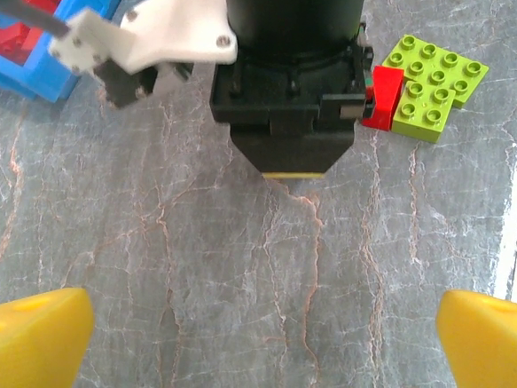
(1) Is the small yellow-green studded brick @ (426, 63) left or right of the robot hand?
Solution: right
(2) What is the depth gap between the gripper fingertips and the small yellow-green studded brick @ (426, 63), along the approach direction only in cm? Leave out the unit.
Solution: 19.1
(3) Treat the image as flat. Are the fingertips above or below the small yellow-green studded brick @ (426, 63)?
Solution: below
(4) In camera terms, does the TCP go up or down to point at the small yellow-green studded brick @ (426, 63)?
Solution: up
